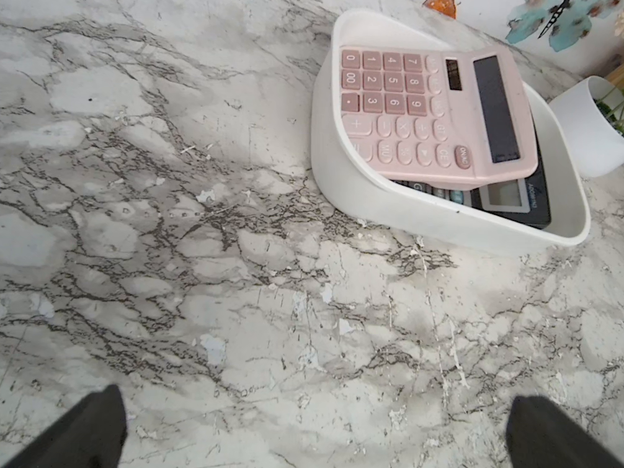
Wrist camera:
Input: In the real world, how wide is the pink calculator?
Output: 12.8 cm
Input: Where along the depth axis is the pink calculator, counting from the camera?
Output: 29.6 cm
